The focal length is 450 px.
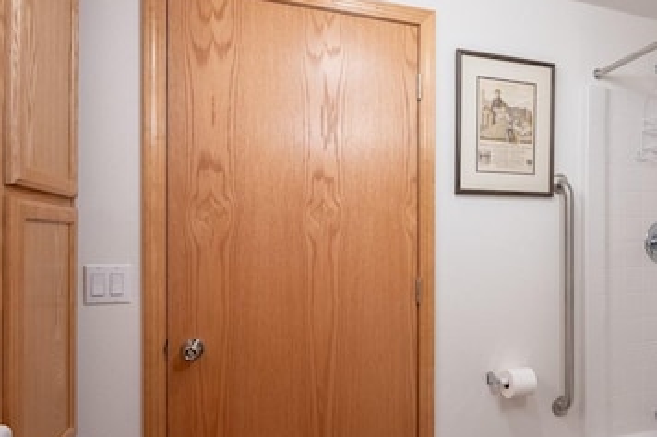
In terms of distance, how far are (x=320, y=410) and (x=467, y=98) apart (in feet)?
4.04

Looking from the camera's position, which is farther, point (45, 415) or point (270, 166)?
point (270, 166)

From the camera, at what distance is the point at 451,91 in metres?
1.64

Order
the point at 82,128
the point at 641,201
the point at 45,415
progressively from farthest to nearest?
1. the point at 641,201
2. the point at 82,128
3. the point at 45,415

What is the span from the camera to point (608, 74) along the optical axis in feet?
5.68

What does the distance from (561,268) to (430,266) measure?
58 centimetres

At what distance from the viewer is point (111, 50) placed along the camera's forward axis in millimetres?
1497

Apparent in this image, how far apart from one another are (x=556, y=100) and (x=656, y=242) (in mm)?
783

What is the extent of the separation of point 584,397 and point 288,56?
1.75 m

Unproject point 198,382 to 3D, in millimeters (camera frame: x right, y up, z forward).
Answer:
(-376, -511, 1488)

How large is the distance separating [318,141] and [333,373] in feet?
2.58

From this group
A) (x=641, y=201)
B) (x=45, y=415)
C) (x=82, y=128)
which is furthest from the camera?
(x=641, y=201)

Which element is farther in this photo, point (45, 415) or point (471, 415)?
point (471, 415)

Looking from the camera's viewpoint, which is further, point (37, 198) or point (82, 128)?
point (82, 128)

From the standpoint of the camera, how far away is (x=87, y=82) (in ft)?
4.89

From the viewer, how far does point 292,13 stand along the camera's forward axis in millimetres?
1551

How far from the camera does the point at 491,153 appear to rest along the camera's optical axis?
1639mm

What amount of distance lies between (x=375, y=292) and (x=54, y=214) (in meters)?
0.91

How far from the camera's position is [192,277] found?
1.49 meters

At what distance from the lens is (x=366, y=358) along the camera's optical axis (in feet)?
5.11

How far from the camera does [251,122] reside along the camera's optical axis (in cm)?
152

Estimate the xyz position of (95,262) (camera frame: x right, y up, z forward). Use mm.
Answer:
(-646, -133, 1475)

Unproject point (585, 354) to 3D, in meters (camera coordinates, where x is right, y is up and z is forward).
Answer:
(1.09, -0.58, 1.69)
